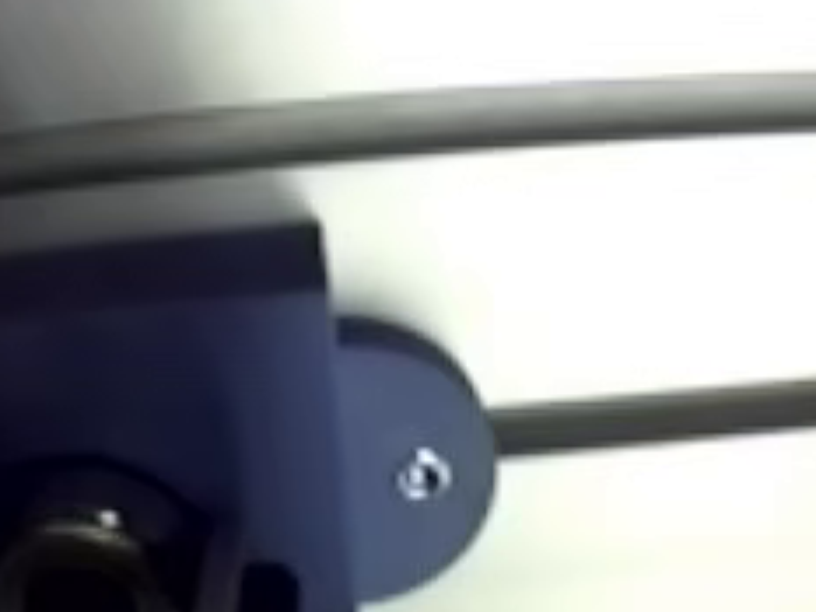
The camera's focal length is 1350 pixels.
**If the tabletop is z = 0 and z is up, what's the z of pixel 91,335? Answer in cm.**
2.4 cm

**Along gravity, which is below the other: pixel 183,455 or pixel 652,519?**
Pixel 652,519

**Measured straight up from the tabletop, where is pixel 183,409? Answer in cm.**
2.4 cm

